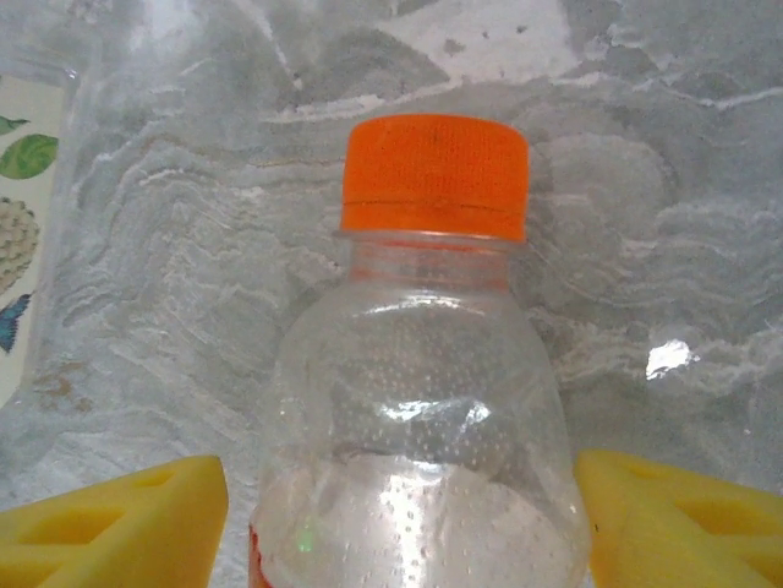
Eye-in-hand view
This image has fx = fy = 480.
**A stop to keep the leaf-printed label seen at <26, 159> from being shoved away by the gripper should go on which side of the leaf-printed label seen at <26, 159>, left or right, in the camera's view?**
left

**Which edge of the image, right or left, should be trimmed inward to remove the leaf-printed label seen at <26, 159> while keeping the orange-capped bottle seen at <417, 464>?**
left

**After mirroring the image left-to-right, which would appear higher, the orange-capped bottle seen at <417, 464> or the leaf-printed label seen at <26, 159>?**
the leaf-printed label

